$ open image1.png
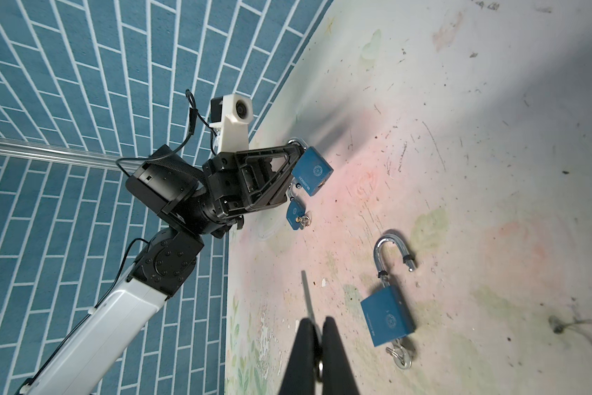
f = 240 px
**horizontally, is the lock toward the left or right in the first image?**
right

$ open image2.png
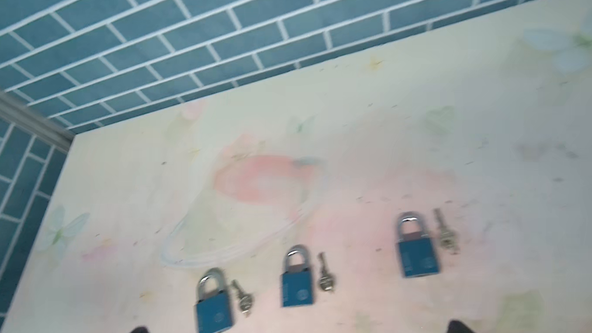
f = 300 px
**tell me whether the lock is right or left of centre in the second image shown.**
right

